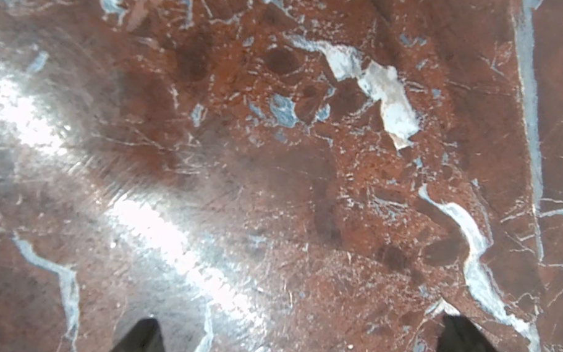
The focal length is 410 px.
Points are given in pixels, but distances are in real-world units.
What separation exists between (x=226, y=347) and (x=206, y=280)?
0.029 metres

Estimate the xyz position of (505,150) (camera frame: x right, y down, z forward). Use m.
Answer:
(0.086, -0.010, 0.155)

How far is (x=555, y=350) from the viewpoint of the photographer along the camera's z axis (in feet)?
0.708

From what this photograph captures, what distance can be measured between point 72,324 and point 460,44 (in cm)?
15.1

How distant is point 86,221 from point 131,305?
0.107 feet

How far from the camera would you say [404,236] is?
0.527ft

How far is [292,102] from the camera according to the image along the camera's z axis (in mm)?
127

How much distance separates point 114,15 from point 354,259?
11.2 cm

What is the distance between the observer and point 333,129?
134mm

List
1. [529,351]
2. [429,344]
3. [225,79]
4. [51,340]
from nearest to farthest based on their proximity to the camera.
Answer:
[225,79] < [51,340] < [429,344] < [529,351]

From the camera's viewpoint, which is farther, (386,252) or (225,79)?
(386,252)

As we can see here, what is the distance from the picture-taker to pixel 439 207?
0.159 meters

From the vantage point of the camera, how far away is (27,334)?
14.1 centimetres

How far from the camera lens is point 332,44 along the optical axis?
0.399 feet

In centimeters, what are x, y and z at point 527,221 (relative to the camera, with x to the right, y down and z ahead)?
(10.3, 1.7, 17.3)

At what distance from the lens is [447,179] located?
6.06 inches

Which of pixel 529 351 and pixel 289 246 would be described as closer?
pixel 289 246

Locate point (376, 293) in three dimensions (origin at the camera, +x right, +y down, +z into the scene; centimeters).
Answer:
(3.8, 4.2, 17.0)

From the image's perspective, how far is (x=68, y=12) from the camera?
4.06 inches

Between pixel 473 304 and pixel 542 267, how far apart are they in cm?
3.6

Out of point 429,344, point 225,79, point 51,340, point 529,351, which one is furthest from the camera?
point 529,351

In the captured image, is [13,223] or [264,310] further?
[264,310]

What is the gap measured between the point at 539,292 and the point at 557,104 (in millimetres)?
87
